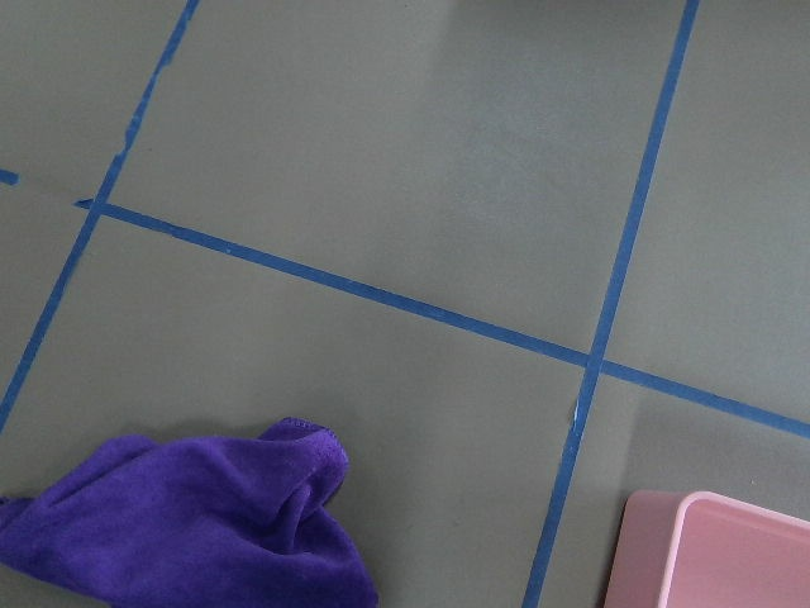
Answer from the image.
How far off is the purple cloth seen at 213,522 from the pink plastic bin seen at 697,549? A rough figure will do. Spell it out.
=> Three hundred twenty-nine millimetres
